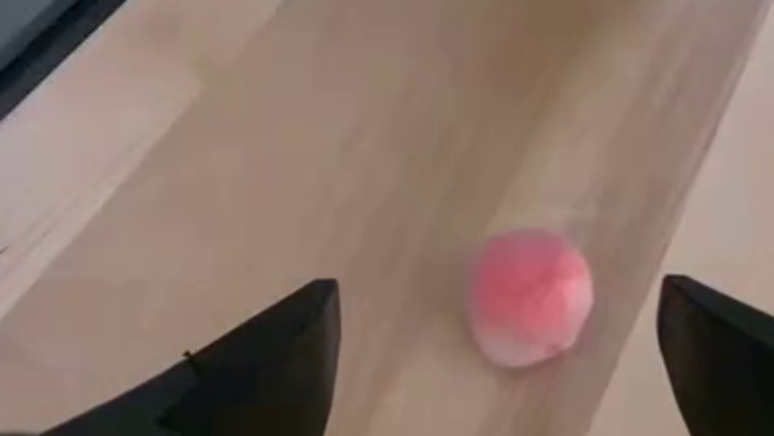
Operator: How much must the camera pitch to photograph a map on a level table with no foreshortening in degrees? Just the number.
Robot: 24
